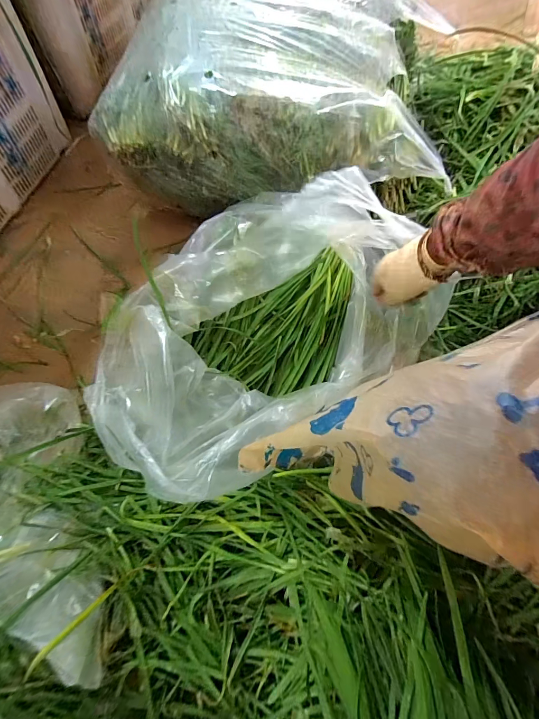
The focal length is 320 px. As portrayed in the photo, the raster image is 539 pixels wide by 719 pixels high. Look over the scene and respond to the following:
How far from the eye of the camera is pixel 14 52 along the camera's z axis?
696 millimetres

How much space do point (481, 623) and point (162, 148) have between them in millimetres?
846

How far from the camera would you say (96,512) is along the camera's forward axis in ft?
1.734

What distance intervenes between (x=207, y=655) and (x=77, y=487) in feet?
1.053

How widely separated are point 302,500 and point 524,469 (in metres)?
0.345

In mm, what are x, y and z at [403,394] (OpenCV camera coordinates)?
(88, 23, 213)

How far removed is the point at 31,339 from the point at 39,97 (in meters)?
0.588

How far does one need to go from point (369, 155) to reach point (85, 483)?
2.529 ft

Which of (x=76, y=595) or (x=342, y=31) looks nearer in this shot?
(x=76, y=595)

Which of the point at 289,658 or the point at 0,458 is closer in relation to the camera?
the point at 289,658

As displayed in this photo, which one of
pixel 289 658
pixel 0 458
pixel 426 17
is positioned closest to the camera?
pixel 289 658

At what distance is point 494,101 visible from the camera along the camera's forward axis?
25.84 inches

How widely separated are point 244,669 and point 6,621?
12.41 inches

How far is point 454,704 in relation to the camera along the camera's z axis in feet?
0.867

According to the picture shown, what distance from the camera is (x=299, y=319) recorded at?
62.3 centimetres

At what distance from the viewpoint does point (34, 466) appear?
544mm

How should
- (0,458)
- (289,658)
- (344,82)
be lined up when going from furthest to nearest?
1. (344,82)
2. (0,458)
3. (289,658)

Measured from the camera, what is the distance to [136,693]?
46.4 centimetres

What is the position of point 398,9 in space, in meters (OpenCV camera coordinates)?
(0.293, -0.796, 0.739)

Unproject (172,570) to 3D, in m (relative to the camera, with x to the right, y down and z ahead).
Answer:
(-0.147, 0.320, 0.493)

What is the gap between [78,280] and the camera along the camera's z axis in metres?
0.775

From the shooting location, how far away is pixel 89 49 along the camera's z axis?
87.8cm

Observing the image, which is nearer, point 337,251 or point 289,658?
point 289,658
